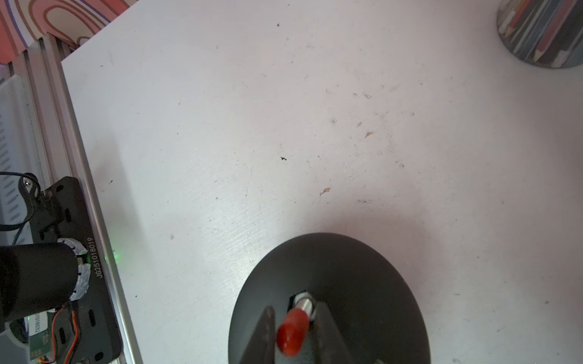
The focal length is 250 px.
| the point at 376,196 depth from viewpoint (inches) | 8.9 |
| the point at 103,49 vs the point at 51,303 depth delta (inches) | 3.5 |
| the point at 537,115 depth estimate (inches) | 8.1 |
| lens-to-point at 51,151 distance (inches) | 12.9 |
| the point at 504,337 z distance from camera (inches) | 7.5 |
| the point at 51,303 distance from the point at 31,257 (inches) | 1.8 |
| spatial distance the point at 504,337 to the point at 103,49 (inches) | 20.2 |
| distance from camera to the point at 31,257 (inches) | 9.2 |
